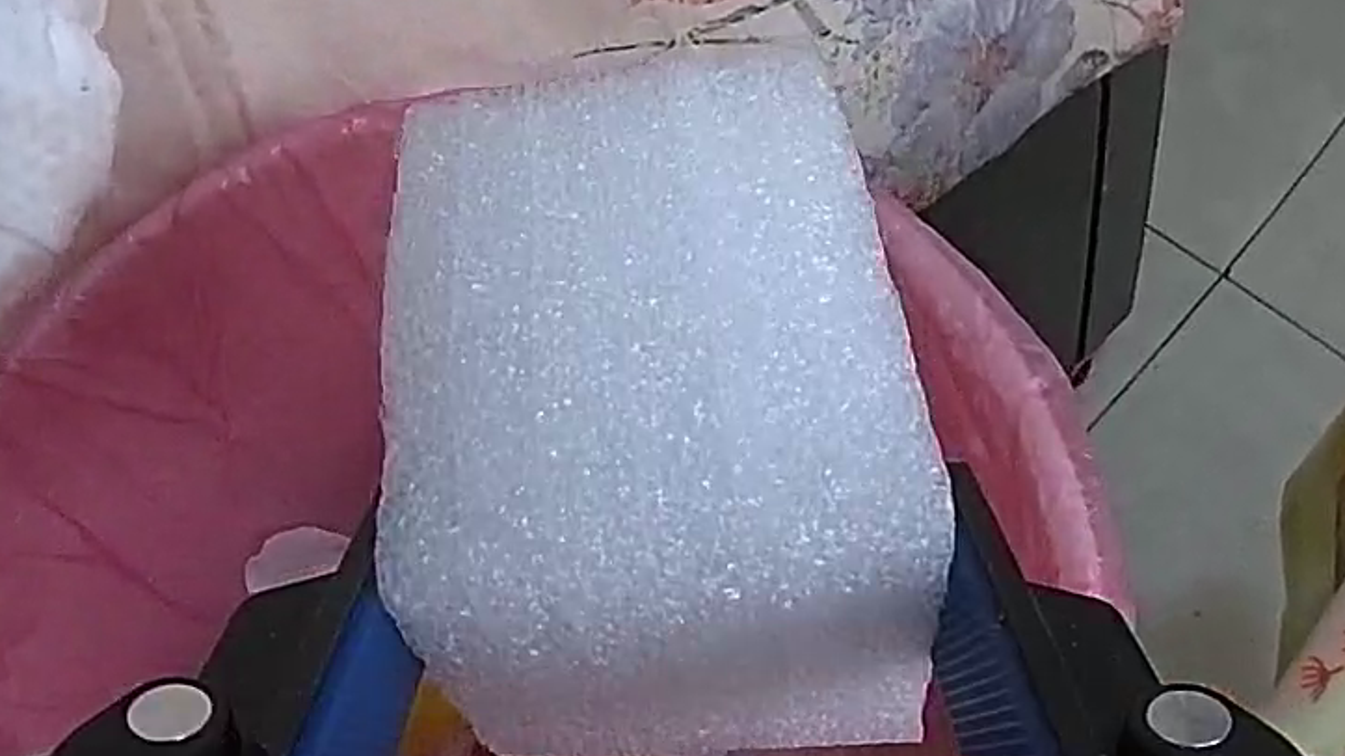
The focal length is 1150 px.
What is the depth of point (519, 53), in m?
0.318
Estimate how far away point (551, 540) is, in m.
0.098
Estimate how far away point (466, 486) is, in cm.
10.1
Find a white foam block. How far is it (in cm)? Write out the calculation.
Pixel: (663, 494)
Opposite edges: (385, 431), (919, 388)
Size in the image = sqrt((919 - 385)^2 + (431 - 388)^2) = 536 px
Actual size ≈ 5.0 cm
Depth = focal length * actual size / size in the image = 1150 * 5.0 / 536 = 10.7 cm
